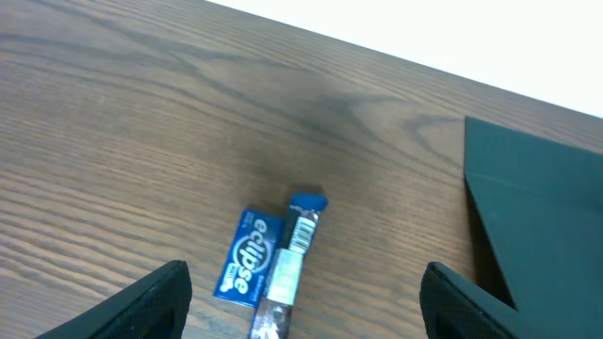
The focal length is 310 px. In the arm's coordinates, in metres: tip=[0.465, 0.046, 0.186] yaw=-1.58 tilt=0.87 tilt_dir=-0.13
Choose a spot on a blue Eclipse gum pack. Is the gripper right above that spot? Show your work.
Blue Eclipse gum pack: pixel (241, 282)
Going straight down, the gripper lands at: (271, 292)
Error right in the image ~ -0.025 m
Error up in the image ~ 0.009 m
Image right, in the arm's axes = (cos(yaw), sin(yaw)) = (cos(-1.58), sin(-1.58)) = (-0.009, -1.000)
Image up, in the arm's axes = (-sin(yaw), cos(yaw)) = (1.000, -0.009)
Move = error right * image right + error up * image up = -0.025 * (-0.009, -1.000) + 0.009 * (1.000, -0.009) = (0.009, 0.025) m
Goal = tip + move = (0.465, 0.046) + (0.009, 0.025) = (0.474, 0.071) m
Distance to move = sqrt(0.009**2 + 0.025**2) = 0.027 m
Lined up (within 0.02 m)? 0.027 >= 0.02, so no
